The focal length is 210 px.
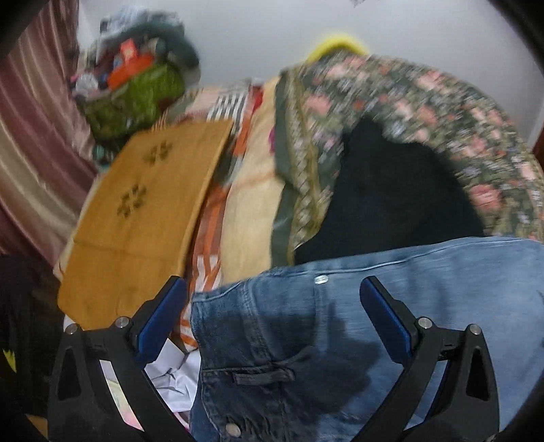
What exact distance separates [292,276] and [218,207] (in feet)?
0.706

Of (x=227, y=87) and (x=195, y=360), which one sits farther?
(x=227, y=87)

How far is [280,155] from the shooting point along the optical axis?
30.0cm

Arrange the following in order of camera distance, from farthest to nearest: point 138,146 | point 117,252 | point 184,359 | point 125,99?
point 125,99 → point 138,146 → point 117,252 → point 184,359

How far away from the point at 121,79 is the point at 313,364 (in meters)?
1.244

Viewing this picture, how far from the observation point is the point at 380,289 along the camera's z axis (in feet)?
0.296

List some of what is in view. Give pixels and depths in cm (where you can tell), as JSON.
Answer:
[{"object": "wooden lap desk", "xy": [143, 211], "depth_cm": 31.9}, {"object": "curtain", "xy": [31, 136]}]

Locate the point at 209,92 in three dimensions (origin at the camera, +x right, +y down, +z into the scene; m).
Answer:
(-0.221, -0.445, 0.611)

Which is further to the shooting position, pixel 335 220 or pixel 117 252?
pixel 117 252

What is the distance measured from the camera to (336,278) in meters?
0.176

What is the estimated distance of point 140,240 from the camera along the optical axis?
0.942 ft

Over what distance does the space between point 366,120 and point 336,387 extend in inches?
13.63

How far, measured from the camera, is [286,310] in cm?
16.7

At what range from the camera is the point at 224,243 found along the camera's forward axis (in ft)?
0.811

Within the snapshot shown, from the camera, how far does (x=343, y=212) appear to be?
0.796ft

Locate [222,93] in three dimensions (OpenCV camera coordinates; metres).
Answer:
(-0.169, -0.420, 0.591)

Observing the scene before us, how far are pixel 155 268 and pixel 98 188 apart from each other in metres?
0.325

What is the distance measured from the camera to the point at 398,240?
225 mm
